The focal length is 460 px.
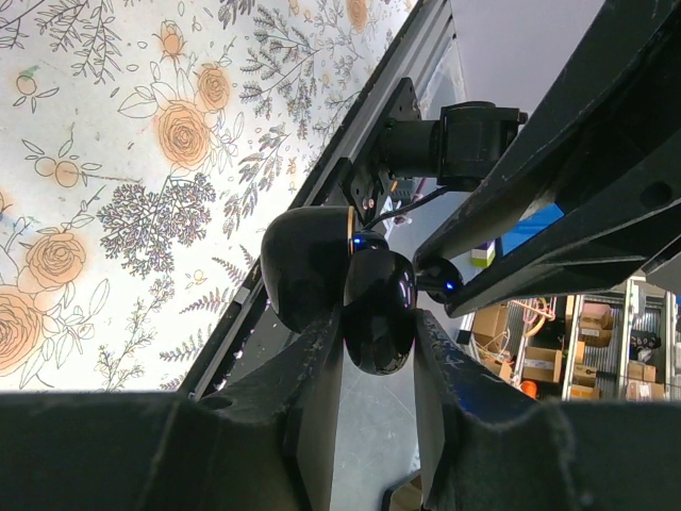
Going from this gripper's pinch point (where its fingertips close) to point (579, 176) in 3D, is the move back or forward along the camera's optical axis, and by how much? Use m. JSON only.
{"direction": "forward", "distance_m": 0.027}

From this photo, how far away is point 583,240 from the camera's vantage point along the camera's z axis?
0.467 ft

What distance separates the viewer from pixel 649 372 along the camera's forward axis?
334.3 cm

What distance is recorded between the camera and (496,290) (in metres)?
0.163

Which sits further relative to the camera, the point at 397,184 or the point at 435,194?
the point at 397,184

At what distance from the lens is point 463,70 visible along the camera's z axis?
758 mm

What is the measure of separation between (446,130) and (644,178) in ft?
1.129

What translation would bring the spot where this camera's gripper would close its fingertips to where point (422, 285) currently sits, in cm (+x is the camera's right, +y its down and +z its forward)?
(1.9, -0.9, 2.2)

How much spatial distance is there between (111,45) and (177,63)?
0.042 metres

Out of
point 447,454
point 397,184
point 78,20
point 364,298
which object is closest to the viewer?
point 447,454

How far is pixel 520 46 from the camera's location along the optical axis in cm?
68.4

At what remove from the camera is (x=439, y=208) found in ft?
2.338

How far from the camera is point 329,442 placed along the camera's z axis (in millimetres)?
107

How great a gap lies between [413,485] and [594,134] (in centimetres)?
65.4

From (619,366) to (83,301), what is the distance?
4.070 meters

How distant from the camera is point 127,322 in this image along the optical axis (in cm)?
27.6

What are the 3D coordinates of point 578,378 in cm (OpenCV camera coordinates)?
(196.3, 101.4, 358.2)

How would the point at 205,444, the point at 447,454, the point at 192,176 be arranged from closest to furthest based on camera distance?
the point at 205,444, the point at 447,454, the point at 192,176

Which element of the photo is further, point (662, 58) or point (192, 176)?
point (192, 176)

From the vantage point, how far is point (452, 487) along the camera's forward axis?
6.3 cm

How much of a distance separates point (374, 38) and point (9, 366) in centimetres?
43.6

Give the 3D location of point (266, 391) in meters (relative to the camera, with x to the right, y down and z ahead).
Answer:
(-0.013, 0.024, 0.081)

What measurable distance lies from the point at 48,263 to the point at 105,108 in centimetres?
8.6

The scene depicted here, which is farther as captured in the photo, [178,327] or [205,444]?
[178,327]

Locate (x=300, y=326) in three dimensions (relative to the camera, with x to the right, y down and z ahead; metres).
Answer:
(-0.012, 0.023, 0.148)

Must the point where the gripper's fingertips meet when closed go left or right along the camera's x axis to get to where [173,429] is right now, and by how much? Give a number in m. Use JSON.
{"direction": "left", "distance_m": 0.025}

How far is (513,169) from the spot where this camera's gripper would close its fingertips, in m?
0.071
